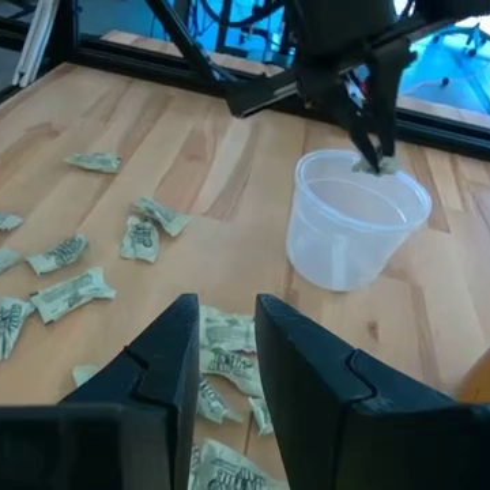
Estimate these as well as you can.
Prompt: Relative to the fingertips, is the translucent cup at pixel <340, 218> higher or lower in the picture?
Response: Higher.

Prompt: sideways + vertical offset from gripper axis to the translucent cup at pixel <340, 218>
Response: Right 9 cm; down 4 cm.

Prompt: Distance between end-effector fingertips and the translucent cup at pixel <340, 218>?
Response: 23 cm.

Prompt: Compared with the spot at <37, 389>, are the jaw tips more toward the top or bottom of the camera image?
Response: Top.

